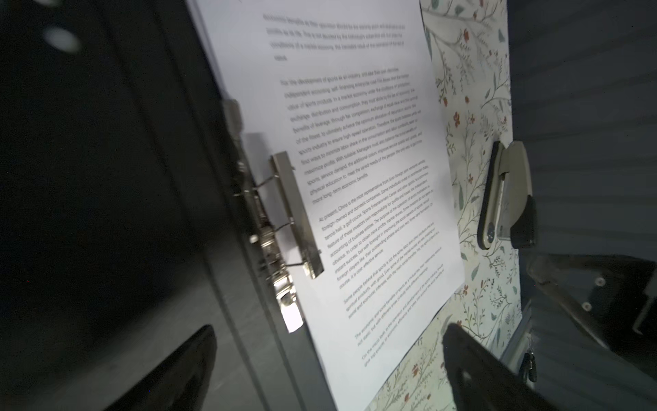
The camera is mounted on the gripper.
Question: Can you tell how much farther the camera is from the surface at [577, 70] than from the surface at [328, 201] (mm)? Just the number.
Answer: 215

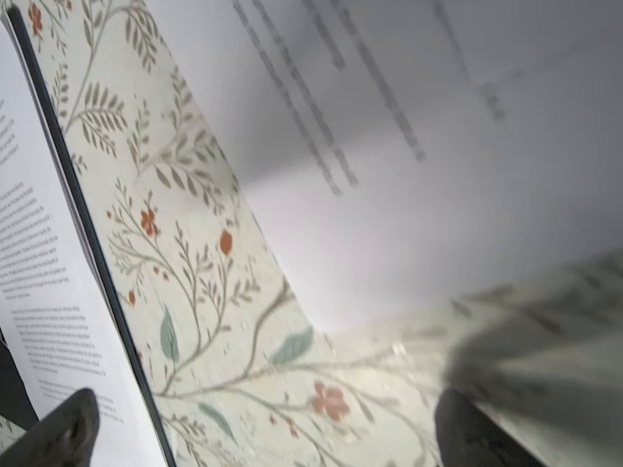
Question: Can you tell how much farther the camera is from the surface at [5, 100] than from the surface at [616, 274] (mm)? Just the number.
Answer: 95

